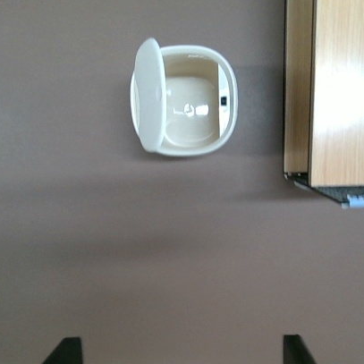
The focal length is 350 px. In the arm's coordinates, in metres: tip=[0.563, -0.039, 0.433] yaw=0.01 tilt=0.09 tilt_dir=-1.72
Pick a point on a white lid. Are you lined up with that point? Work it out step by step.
White lid: pixel (147, 95)
Where the gripper would land: (206, 189)
Error right in the image: about -0.066 m
Error up in the image: about 0.139 m
Image right, in the arm's axes = (cos(yaw), sin(yaw)) = (cos(0.01), sin(0.01)) = (1.000, 0.010)
Image up, in the arm's axes = (-sin(yaw), cos(yaw)) = (-0.010, 1.000)
Move = error right * image right + error up * image up = -0.066 * (1.000, 0.010) + 0.139 * (-0.010, 1.000) = (-0.067, 0.138) m
Target = tip + move = (0.563, -0.039) + (-0.067, 0.138) = (0.496, 0.099) m
Length of the move = sqrt((-0.067)^2 + 0.138^2) = 0.153 m
Lined up (within 0.02 m)? 0.153 >= 0.02, so no
